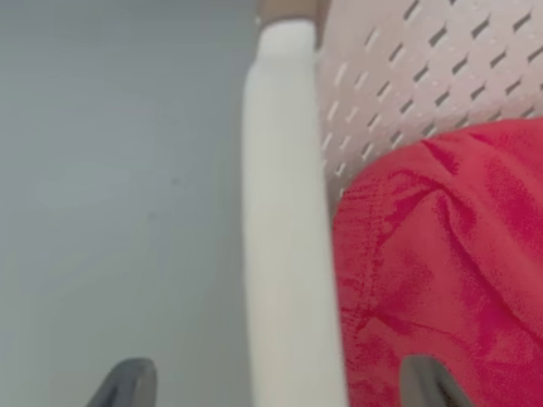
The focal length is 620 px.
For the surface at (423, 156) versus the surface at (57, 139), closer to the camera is the surface at (423, 156).
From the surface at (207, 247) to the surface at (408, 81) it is 9 cm.
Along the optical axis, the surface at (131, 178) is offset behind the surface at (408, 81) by 6 cm.
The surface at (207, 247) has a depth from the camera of 22 cm.
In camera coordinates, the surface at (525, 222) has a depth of 16 cm.
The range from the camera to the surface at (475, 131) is 18 cm.
